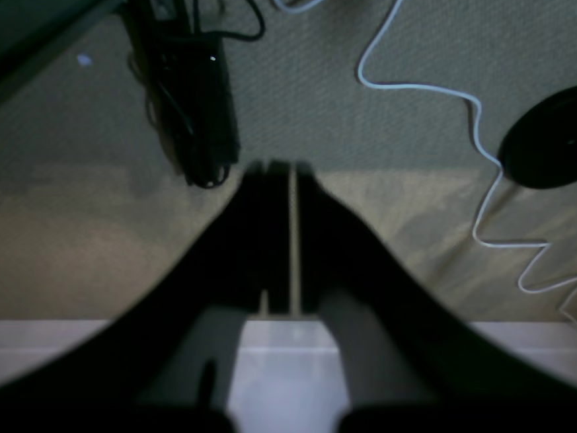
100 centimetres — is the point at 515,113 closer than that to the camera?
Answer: yes
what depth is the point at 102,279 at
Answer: around 73.1 centimetres
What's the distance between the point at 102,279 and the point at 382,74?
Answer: around 64.3 centimetres
